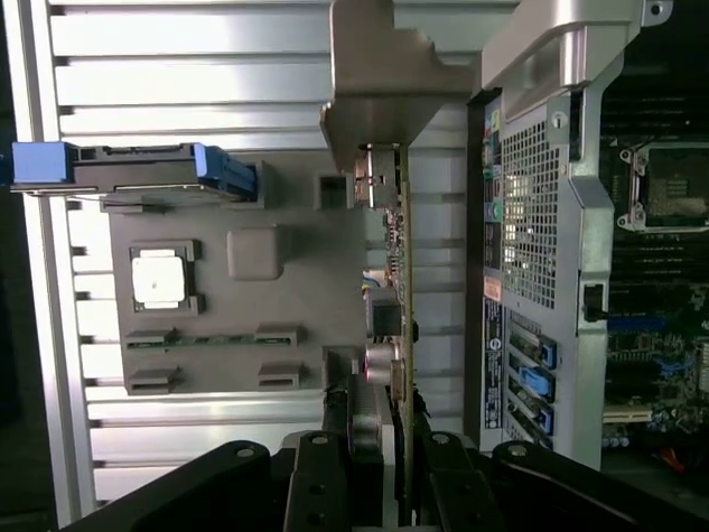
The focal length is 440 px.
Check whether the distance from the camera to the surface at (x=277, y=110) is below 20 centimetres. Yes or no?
No
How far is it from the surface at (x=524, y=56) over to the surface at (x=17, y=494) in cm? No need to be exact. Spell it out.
One hundred seventy-four centimetres
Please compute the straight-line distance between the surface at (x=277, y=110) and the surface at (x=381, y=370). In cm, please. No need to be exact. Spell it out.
Thirty-one centimetres
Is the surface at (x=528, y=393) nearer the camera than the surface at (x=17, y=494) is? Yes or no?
Yes
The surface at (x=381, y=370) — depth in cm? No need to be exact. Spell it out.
Thirteen centimetres
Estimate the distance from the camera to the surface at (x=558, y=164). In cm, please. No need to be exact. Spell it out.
Twenty-five centimetres
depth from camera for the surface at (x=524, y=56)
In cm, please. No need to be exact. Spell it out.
Twenty-six centimetres
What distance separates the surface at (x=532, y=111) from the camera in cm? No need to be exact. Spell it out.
Twenty-eight centimetres
